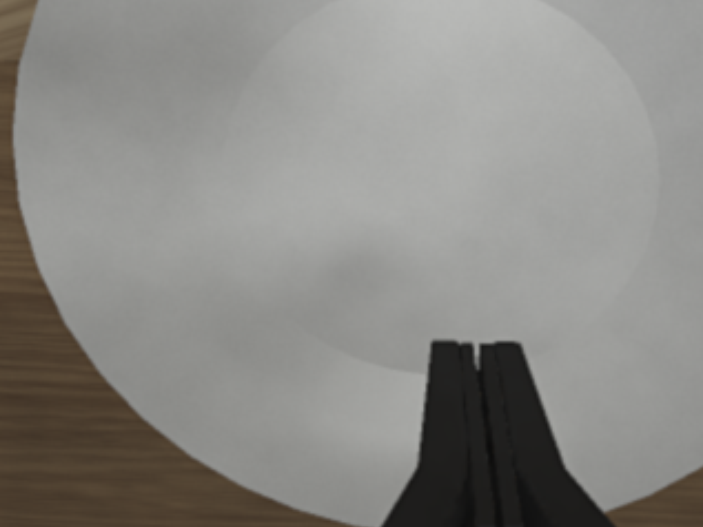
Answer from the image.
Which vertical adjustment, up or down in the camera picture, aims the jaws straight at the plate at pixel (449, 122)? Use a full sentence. For pointing at the plate, the required shift in the wrist image is up.
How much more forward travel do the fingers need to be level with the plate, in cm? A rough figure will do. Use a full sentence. The fingertips would draw level with the plate after a forward move of 7 cm.
